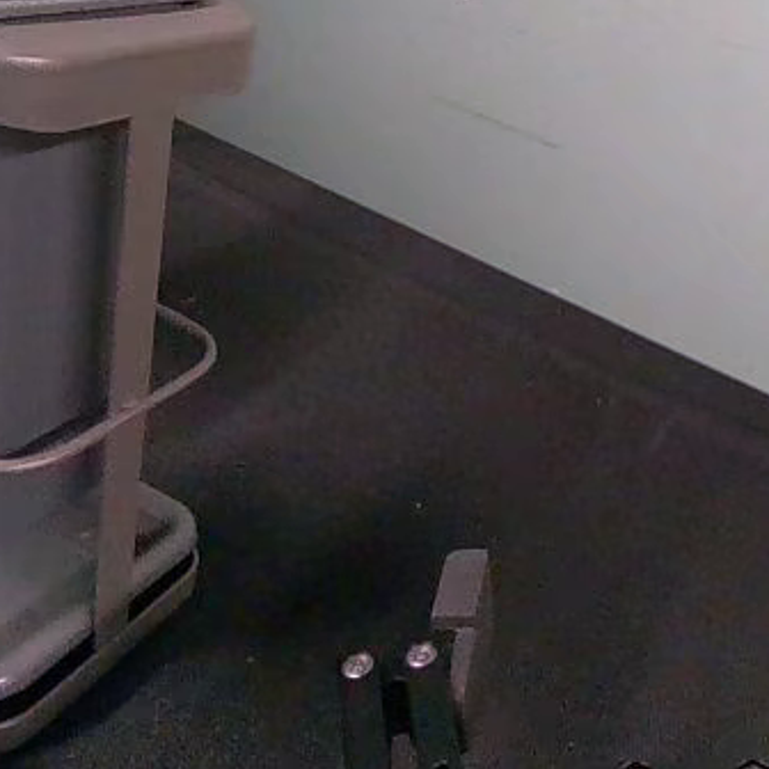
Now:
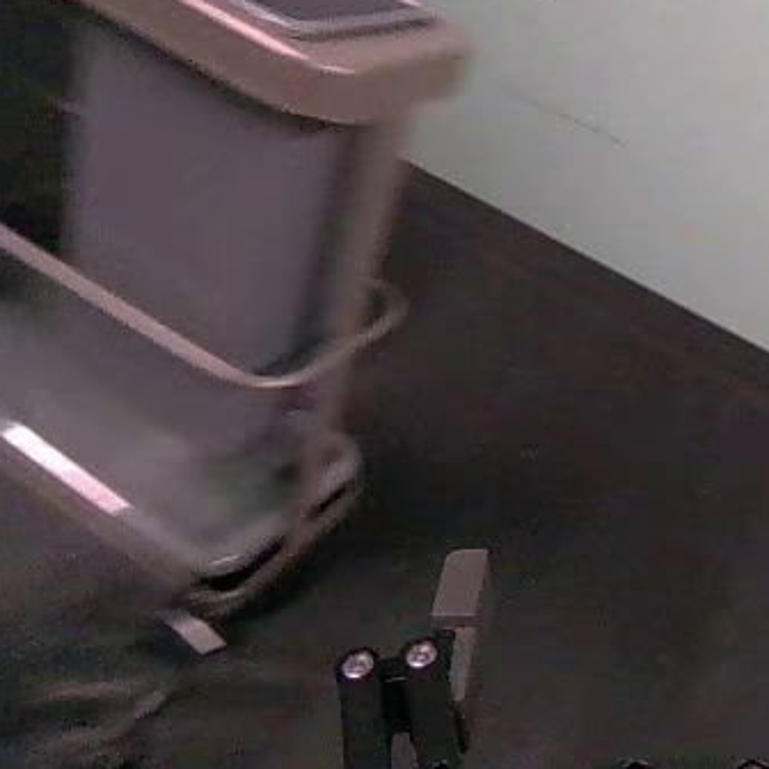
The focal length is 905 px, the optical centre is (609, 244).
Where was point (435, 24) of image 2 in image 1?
[215, 4]
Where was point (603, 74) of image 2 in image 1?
[532, 75]
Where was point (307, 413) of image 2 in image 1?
[105, 489]
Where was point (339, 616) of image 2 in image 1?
[166, 731]
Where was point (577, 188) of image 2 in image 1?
[514, 198]
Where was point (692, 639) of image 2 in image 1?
[607, 716]
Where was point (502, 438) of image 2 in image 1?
[390, 488]
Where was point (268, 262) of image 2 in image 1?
[1, 313]
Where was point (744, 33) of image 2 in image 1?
[677, 24]
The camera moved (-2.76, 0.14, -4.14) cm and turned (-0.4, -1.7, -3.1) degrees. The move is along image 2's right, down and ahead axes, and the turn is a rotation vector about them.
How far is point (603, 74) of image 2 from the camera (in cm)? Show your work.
Match in image 1: (532, 75)
Lens distortion: small
With the camera's turn undone = (532, 75) rotated by (0.4, 1.7, 3.1) degrees = (568, 66)
Shift in x = 568 − 603 = -35 px
Pixels from centre = 568 − 609 = -41 px
Depth = (focal length × move right − pixels from centre × move ahead) ÷ shift = (905 × (-2.76) − (-41) × (-4.14)) ÷ (-35) = (-2497.8 − 169.74) ÷ (-35) = -2667.54 ÷ (-35) = 76.2 cm
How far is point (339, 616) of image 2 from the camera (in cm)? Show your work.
Match in image 1: (166, 731)
Lens distortion: small
With the camera's turn undone = (166, 731) rotated by (0.4, 1.7, 3.1) degrees = (175, 693)
Shift in x = 175 − 339 = -164 px
Pixels from centre = 175 − 609 = -434 px
Depth = (focal length × move right − pixels from centre × move ahead) ÷ shift = (905 × (-2.76) − (-434) × (-4.14)) ÷ (-164) = (-2497.8 − 1796.76) ÷ (-164) = -4294.56 ÷ (-164) = 26.2 cm
